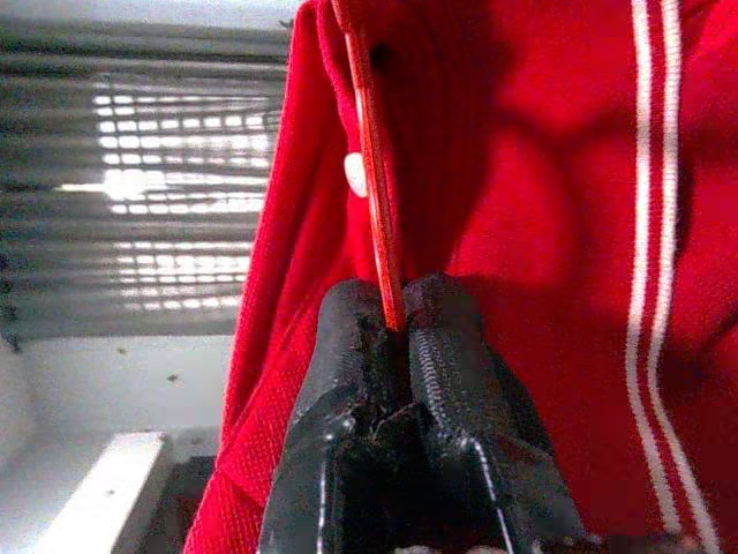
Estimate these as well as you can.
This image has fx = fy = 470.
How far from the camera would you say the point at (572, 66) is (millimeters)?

~111 millimeters

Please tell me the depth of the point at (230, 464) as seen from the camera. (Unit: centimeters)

~8.5 centimeters

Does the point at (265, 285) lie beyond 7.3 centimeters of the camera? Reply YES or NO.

YES

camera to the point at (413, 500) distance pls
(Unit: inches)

~2.4 inches

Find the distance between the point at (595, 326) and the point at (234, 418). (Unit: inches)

~3.2 inches

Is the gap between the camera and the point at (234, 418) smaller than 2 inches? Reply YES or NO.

NO

